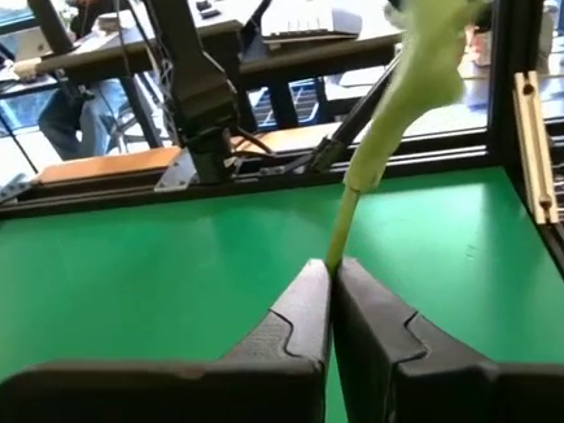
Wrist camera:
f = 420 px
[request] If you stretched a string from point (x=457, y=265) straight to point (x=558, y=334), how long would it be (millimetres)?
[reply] 99 mm
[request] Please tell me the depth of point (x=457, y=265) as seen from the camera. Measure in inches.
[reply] 15.2 in
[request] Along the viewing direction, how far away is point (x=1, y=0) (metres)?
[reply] 3.054 m
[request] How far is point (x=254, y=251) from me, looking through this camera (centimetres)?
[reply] 46.5 cm
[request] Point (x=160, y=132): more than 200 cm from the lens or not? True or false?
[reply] true
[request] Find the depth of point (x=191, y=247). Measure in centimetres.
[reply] 49.8 cm
